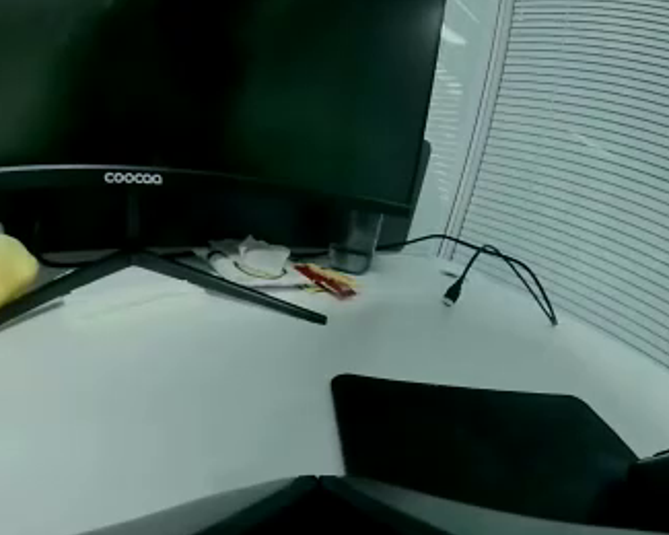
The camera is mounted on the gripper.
As for the spot at x=482, y=470 and the spot at x=235, y=149, the farther away is the spot at x=235, y=149.
The spot at x=235, y=268 is at a depth of 32.7 centimeters.
The distance from the camera to the spot at x=151, y=256 comes out to 28.7 centimeters.
The spot at x=433, y=134 appears at a camera distance of 68.3 centimeters.
The distance from the camera to the spot at x=515, y=474 is 14.4 centimeters.
Seen from the camera, the spot at x=289, y=424 lies at a depth of 15.6 centimeters.
